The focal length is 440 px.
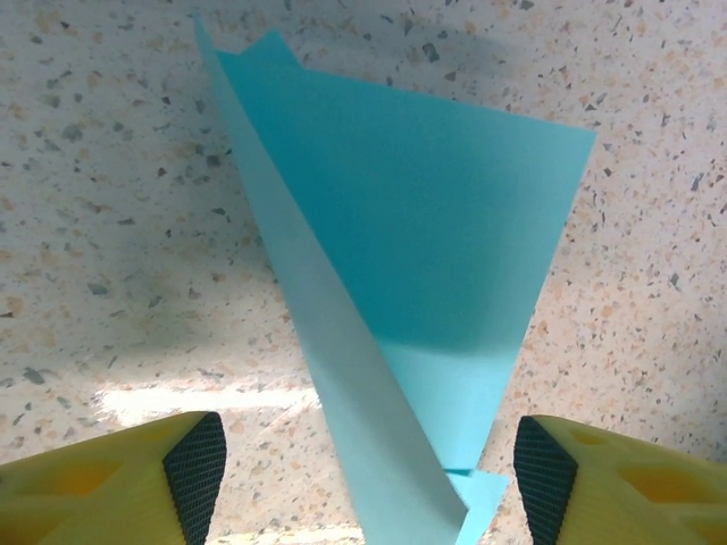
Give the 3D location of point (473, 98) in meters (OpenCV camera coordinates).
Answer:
(0.028, -0.045, 0.114)

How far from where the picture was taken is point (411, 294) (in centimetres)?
10.9

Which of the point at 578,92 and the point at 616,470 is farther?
the point at 578,92

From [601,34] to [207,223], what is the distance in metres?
0.115

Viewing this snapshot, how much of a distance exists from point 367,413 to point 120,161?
87mm

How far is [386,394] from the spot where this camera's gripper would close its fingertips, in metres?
0.021

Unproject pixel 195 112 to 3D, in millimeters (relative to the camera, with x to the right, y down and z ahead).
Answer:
(-38, -36, 99)

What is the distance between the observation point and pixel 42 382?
0.106m

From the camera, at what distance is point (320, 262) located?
0.346 feet

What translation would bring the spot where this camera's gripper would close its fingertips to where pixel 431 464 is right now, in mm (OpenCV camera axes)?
(17, 17, 24)

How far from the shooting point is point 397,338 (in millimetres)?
111

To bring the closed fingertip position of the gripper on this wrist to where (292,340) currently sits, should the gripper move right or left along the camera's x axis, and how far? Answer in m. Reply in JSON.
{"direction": "left", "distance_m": 0.020}

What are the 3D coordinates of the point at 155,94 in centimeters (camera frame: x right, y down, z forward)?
(-4.6, -3.9, 9.6)

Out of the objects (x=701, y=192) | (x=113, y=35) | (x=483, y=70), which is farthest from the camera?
(x=701, y=192)

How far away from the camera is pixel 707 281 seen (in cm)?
15.2

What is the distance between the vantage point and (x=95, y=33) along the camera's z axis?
0.091 meters

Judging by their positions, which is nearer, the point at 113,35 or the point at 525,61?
the point at 113,35

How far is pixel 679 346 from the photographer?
0.157m

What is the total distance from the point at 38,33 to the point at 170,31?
0.99 inches

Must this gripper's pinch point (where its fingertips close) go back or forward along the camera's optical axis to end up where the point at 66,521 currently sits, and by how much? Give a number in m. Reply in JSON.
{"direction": "back", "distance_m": 0.037}

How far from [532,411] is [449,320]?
62mm

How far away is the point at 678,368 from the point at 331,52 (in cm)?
16.1

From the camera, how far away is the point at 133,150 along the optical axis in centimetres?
9.8

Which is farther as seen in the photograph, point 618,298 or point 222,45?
point 618,298

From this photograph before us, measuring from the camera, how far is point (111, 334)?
0.107 m

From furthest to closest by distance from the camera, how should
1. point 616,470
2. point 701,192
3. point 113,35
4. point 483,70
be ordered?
point 701,192, point 483,70, point 113,35, point 616,470

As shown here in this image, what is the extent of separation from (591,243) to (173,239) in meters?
0.119
